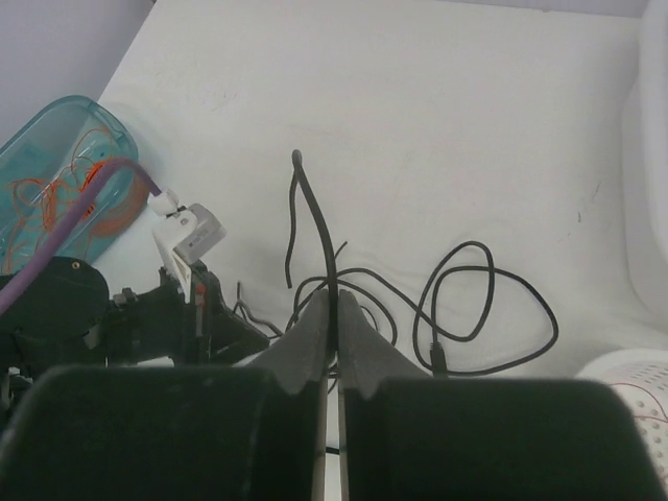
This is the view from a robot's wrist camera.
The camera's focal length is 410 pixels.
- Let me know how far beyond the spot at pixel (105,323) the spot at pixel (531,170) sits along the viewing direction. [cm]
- 19 centimetres
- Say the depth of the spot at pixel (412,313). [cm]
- 48 centimetres
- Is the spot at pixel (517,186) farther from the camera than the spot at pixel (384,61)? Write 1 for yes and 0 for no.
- 0
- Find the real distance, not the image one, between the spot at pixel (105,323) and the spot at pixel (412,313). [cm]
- 32 centimetres
